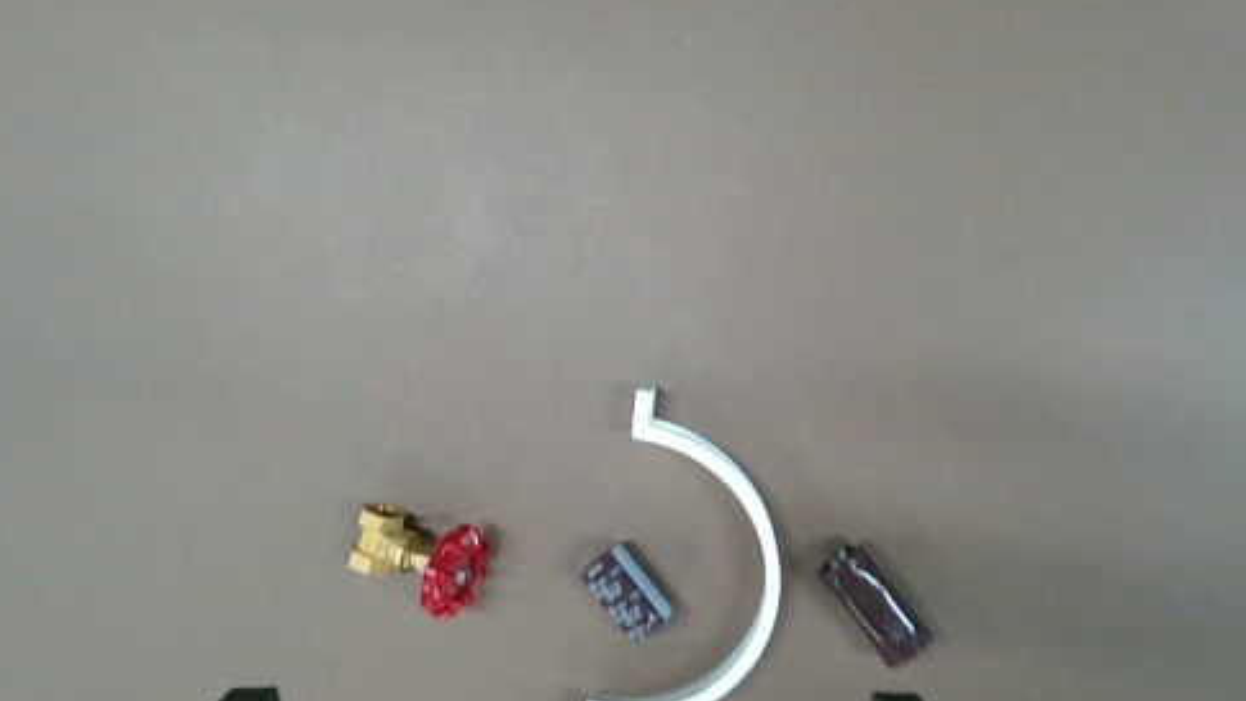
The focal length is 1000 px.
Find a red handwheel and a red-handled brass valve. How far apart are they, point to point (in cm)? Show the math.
Red handwheel: pixel (461, 558), depth ≈ 52.9 cm
Red-handled brass valve: pixel (391, 545), depth ≈ 54.5 cm
Offset across the image ≈ 4.1 cm
Depth offset = 54.5 - 52.9 = 1.6 cm
Total distance = √(offset across the image² + depth offset²) = √(4.1² + 1.6²) = 4.4 cm
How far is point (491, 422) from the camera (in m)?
0.557
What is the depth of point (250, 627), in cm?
58.2
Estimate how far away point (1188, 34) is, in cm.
50.4
